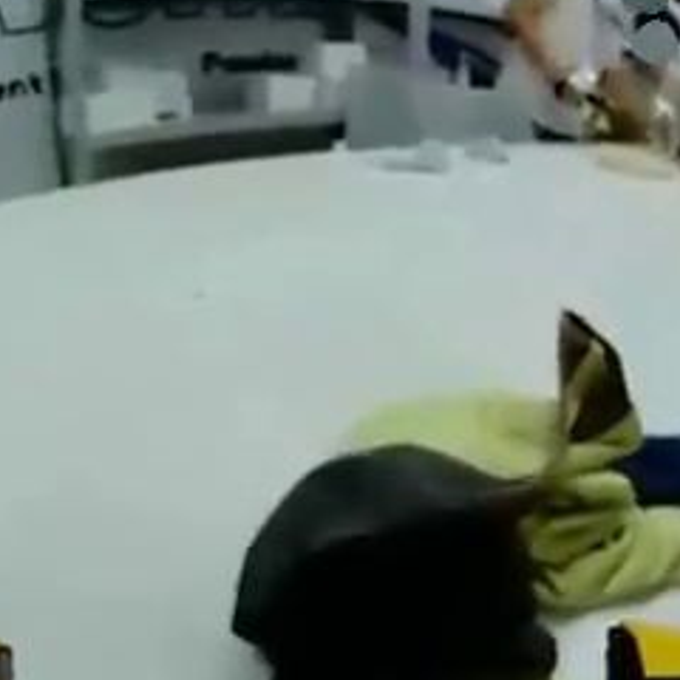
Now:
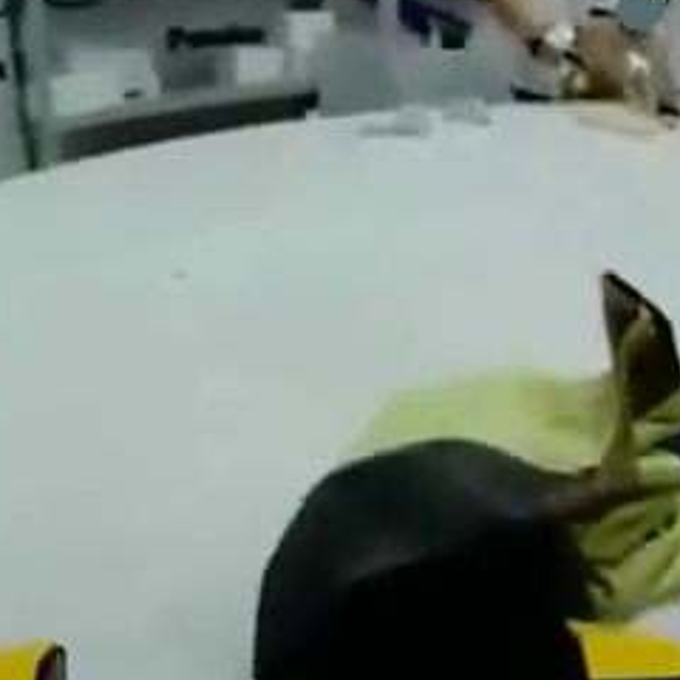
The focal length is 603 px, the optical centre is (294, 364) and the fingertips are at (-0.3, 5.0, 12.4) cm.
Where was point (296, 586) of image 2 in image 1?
[275, 556]
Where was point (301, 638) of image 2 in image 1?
[274, 597]
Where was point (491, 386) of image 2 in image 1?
[454, 402]
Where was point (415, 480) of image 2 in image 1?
[375, 473]
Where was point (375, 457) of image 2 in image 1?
[347, 455]
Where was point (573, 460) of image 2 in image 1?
[516, 468]
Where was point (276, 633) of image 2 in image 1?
[254, 593]
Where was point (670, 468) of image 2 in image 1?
[615, 486]
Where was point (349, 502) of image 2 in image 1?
[321, 488]
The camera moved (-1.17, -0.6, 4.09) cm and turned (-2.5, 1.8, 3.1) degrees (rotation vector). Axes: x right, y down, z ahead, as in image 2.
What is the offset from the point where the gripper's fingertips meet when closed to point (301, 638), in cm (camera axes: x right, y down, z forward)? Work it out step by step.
Match in image 1: (274, 597)
Lens distortion: too large to triangulate
Estimated depth ≈ 15.4 cm
Right of the camera ≈ 0.2 cm
Down from the camera ≈ 7.6 cm
Offset = (right, down, depth) - fingertips = (0.2, 7.6, 15.4) - (-0.3, 5.0, 12.4) = (0.5, 2.6, 3.0) cm
Between the fingers? no
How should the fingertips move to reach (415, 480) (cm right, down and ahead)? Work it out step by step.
Match in image 1: (375, 473)
Lens distortion: small
Corrected for the turn = (375, 473) rotated by (2.5, -1.8, -3.1) degrees = (360, 442)
Shift in x = 360 - 415 = -55 px
Pixels from centre = 360 - 294 = 66 px
Depth = (focal length * move right - pixels from centre * move ahead) / shift = (603 * (-1.17) - 66 * 4.09) / (-55) = (-705.51 - 269.94) / (-55) = -975.45 / (-55) = 17.7 cm
Right of the camera = (x - centre x) * depth / focal length = (415 - 294) * 17.7 / 603 = 3.6 cm
Down from the camera = (y - centre y) * depth / focal length = (480 - 364) * 17.7 / 603 = 3.4 cm
Offset = (right, down, depth) - fingertips = (3.6, 3.4, 17.7) - (-0.3, 5.0, 12.4) = (3.9, -1.6, 5.3) cm
Between the fingers? no
